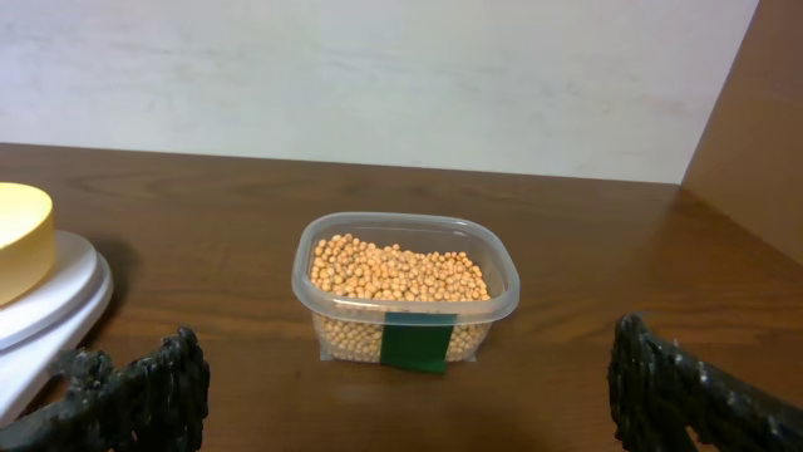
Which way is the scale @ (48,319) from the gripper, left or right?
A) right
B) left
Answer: B
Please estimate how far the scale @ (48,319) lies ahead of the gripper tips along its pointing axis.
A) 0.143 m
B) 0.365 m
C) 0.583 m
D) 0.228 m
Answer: A
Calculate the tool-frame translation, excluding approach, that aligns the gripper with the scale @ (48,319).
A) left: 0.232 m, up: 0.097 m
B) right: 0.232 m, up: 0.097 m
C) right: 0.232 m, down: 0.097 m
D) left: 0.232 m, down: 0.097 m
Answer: D
